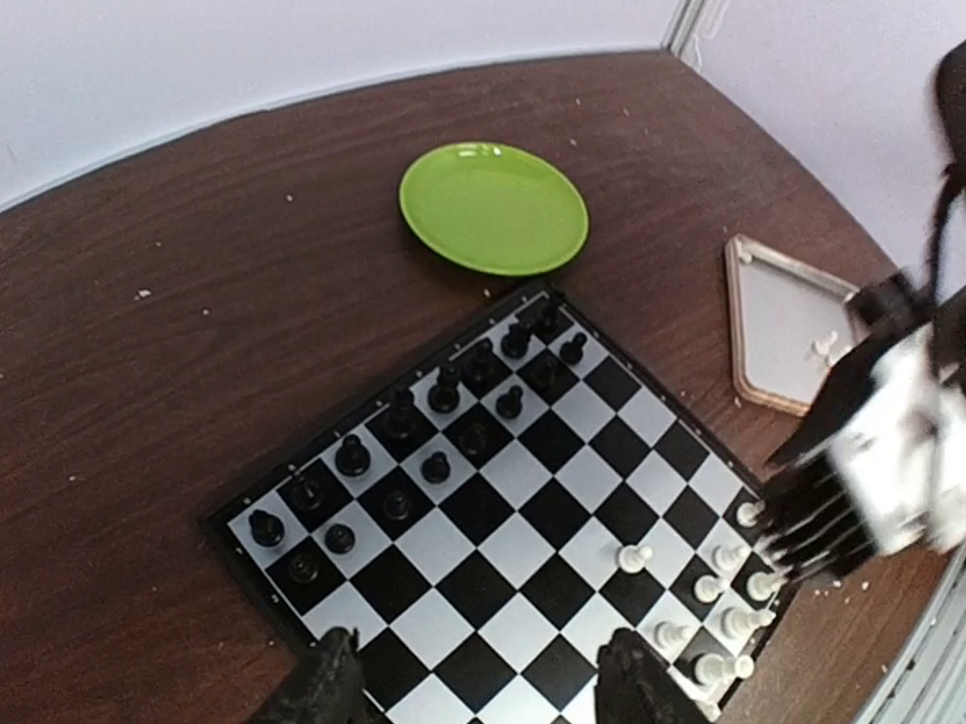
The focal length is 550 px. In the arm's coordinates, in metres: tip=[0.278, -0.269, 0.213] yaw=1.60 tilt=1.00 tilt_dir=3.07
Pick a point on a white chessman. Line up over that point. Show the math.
White chessman: at (713, 669)
Spot straight below the gripper: (419, 672)
Gap right in the picture ≈ 0.162 m
Gap up in the picture ≈ -0.006 m
Picture right, in the arm's axes = (cos(yaw), sin(yaw)) = (cos(1.60), sin(1.60)) = (-0.029, 1.000)
Picture up, in the arm's axes = (-sin(yaw), cos(yaw)) = (-1.000, -0.029)
Move = gap right × picture right + gap up × picture up = 0.162 × (-0.029, 1.000) + (-0.006) × (-1.000, -0.029) = (0.001, 0.162) m
Target = tip + move = (0.278, -0.269) + (0.001, 0.162) = (0.279, -0.107) m
Distance to move = √(0.001² + 0.162²) = 0.162 m
Lined up to begin with (within 0.02 m)? 0.162 ≥ 0.02, so no
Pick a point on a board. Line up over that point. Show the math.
Board: at (483, 598)
Spot straight below the gripper: (419, 672)
Gap right in the picture ≈ 0.032 m
Gap up in the picture ≈ 0.041 m
Picture right, in the arm's axes = (cos(yaw), sin(yaw)) = (cos(1.60), sin(1.60)) = (-0.029, 1.000)
Picture up, in the arm's axes = (-sin(yaw), cos(yaw)) = (-1.000, -0.029)
Move = gap right × picture right + gap up × picture up = 0.032 × (-0.029, 1.000) + 0.041 × (-1.000, -0.029) = (-0.042, 0.031) m
Target = tip + move = (0.278, -0.269) + (-0.042, 0.031) = (0.236, -0.238) m
Distance to move = √((-0.042)² + 0.031²) = 0.052 m
Lined up to begin with (within 0.02 m)? 0.052 ≥ 0.02, so no
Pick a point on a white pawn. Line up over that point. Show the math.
White pawn: at (632, 557)
Spot straight below the gripper: (419, 672)
Gap right in the picture ≈ 0.118 m
Gap up in the picture ≈ 0.064 m
Picture right, in the arm's axes = (cos(yaw), sin(yaw)) = (cos(1.60), sin(1.60)) = (-0.029, 1.000)
Picture up, in the arm's axes = (-sin(yaw), cos(yaw)) = (-1.000, -0.029)
Move = gap right × picture right + gap up × picture up = 0.118 × (-0.029, 1.000) + 0.064 × (-1.000, -0.029) = (-0.067, 0.116) m
Target = tip + move = (0.278, -0.269) + (-0.067, 0.116) = (0.211, -0.153) m
Distance to move = √((-0.067)² + 0.116²) = 0.134 m
Lined up to begin with (within 0.02 m)? 0.134 ≥ 0.02, so no
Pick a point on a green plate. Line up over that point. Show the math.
Green plate: at (487, 205)
Spot straight below the gripper: (419, 672)
Gap right in the picture ≈ 0.035 m
Gap up in the picture ≈ 0.340 m
Picture right, in the arm's axes = (cos(yaw), sin(yaw)) = (cos(1.60), sin(1.60)) = (-0.029, 1.000)
Picture up, in the arm's axes = (-sin(yaw), cos(yaw)) = (-1.000, -0.029)
Move = gap right × picture right + gap up × picture up = 0.035 × (-0.029, 1.000) + 0.340 × (-1.000, -0.029) = (-0.341, 0.025) m
Target = tip + move = (0.278, -0.269) + (-0.341, 0.025) = (-0.063, -0.244) m
Distance to move = √((-0.341)² + 0.025²) = 0.342 m
Lined up to begin with (within 0.02 m)? 0.342 ≥ 0.02, so no
